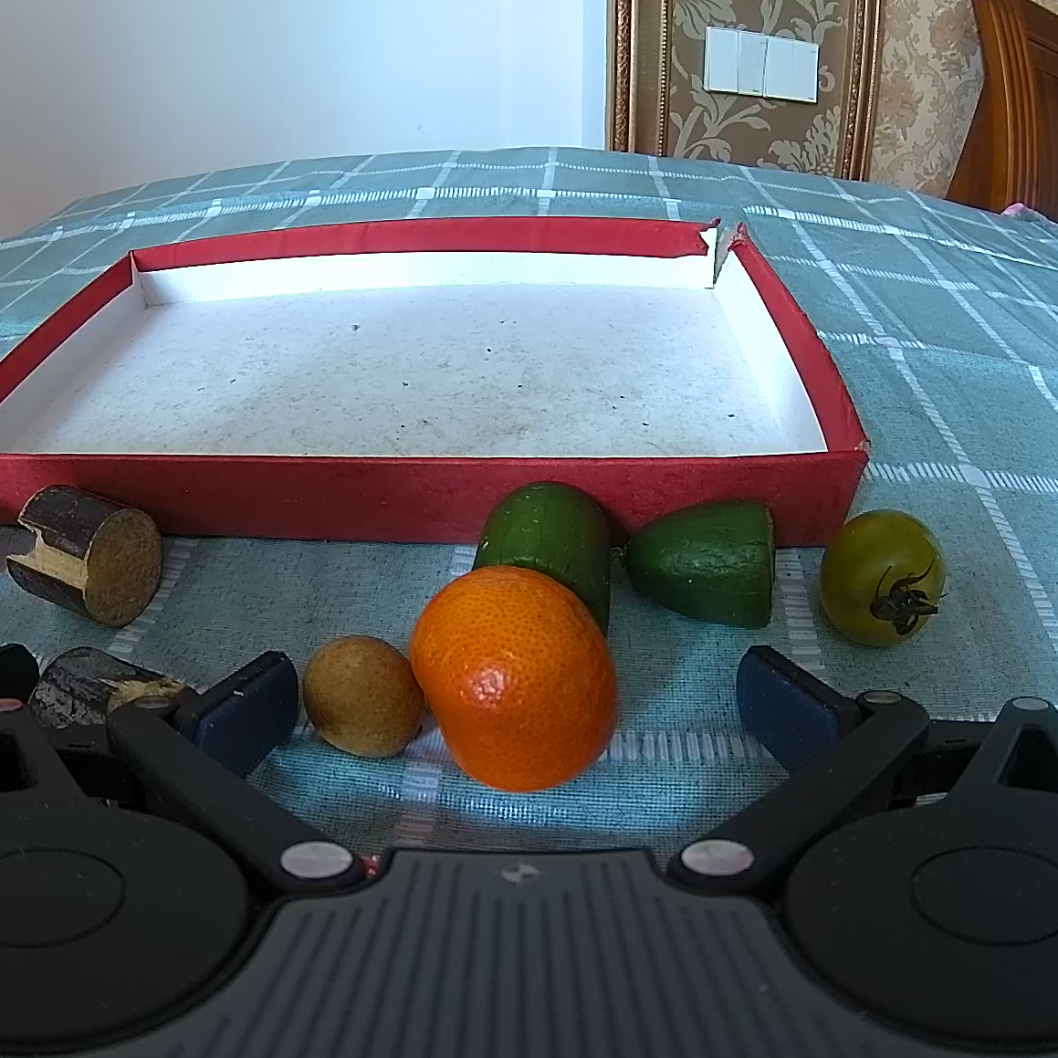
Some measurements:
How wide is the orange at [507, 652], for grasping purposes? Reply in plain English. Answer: To fit around the orange at [507, 652], the fingers should spread 3.4 cm.
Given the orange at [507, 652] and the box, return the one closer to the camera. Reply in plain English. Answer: Of the orange at [507, 652] and the box, the shallower in depth is the orange.
